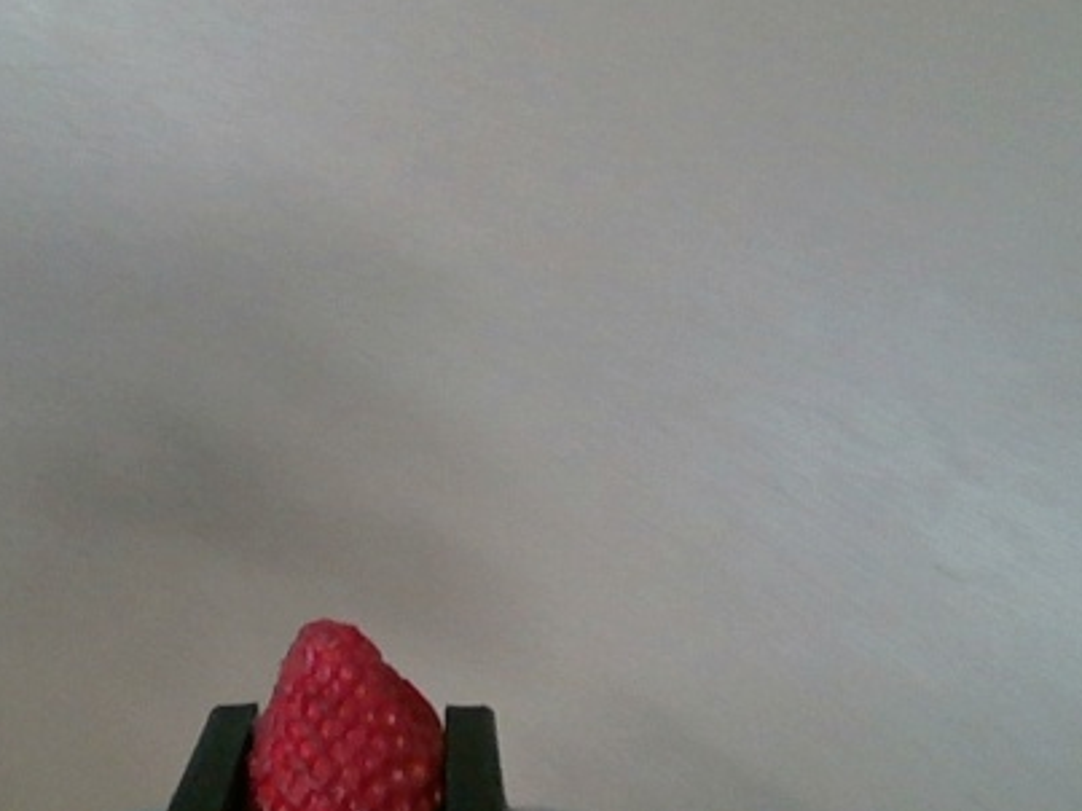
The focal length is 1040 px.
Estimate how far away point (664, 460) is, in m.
0.253
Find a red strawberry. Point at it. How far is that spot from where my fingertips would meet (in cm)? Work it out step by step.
Where the fingertips would meet: pixel (351, 761), depth ≈ 16.4 cm
Red strawberry: pixel (345, 766), depth ≈ 13.5 cm
Forward = object depth - fingertip depth = 13.5 - 16.4 = -2.9 cm
Right of the fingertips ≈ 0.1 cm
Down from the fingertips ≈ -1.0 cm
Total distance = sqrt(forward^2 + right^2 + down^2) = sqrt((-2.9)^2 + 0.1^2 + (-1.0)^2) = 3.1 cm
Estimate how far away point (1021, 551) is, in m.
0.244
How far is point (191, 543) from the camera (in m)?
0.267
